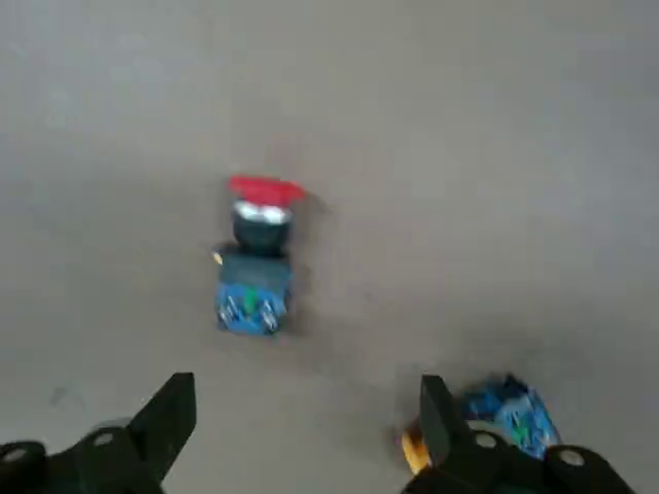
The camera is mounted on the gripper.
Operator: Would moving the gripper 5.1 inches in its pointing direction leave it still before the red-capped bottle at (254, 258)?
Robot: No
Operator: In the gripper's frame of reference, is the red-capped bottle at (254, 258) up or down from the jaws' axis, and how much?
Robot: 1.6 inches up
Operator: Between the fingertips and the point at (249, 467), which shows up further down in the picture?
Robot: The point at (249, 467)
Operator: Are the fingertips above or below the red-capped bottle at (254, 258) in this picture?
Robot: Below
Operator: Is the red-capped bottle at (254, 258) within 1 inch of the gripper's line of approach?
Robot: No
